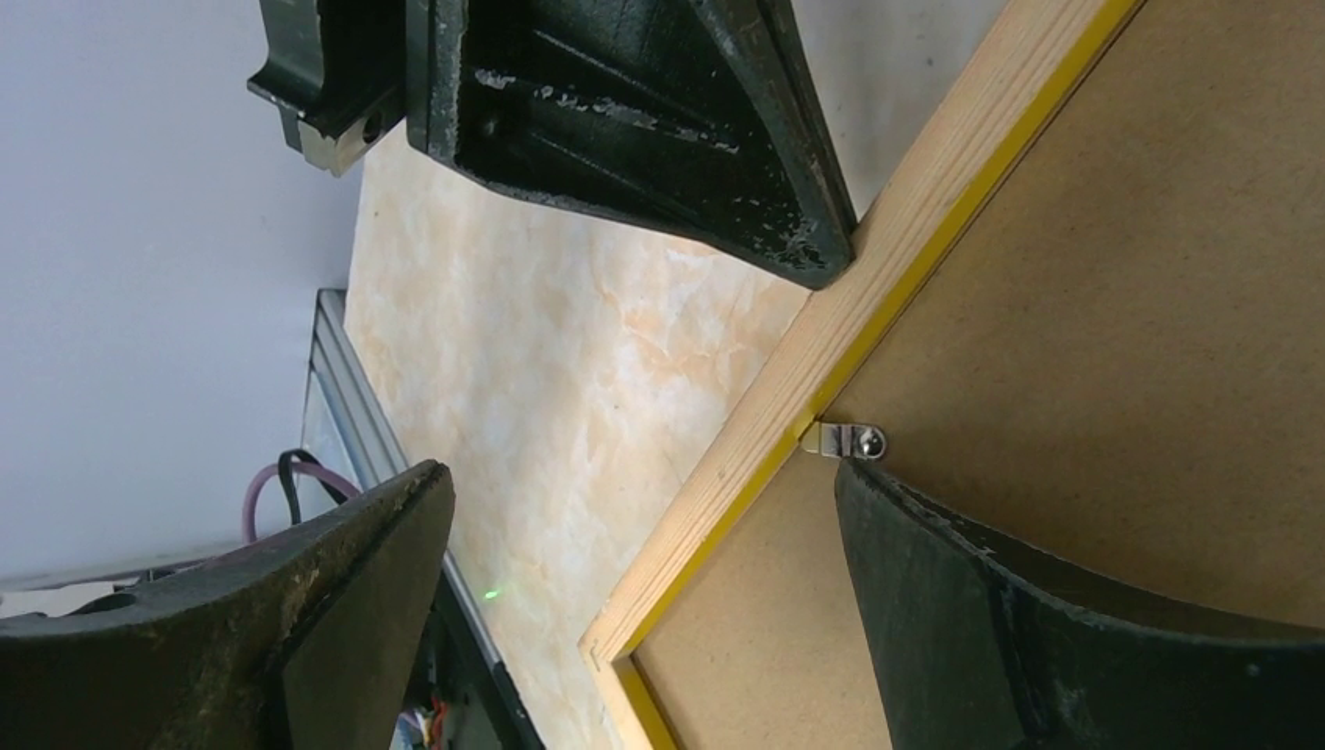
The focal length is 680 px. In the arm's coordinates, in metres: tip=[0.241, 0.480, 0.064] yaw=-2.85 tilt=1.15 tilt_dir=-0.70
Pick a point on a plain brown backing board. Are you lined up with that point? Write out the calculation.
Plain brown backing board: at (1127, 280)
Spot straight below the gripper: (735, 462)
Error right in the image ~ 0.082 m
Error up in the image ~ 0.036 m
Image right, in the arm's axes = (cos(yaw), sin(yaw)) = (cos(-2.85), sin(-2.85)) = (-0.958, -0.287)
Image up, in the arm's axes = (-sin(yaw), cos(yaw)) = (0.287, -0.958)
Move = error right * image right + error up * image up = 0.082 * (-0.958, -0.287) + 0.036 * (0.287, -0.958) = (-0.068, -0.058) m
Goal = tip + move = (0.241, 0.480) + (-0.068, -0.058) = (0.173, 0.422) m
Distance to move = sqrt((-0.068)**2 + (-0.058)**2) = 0.089 m
Lined up (within 0.02 m)? 0.089 >= 0.02, so no
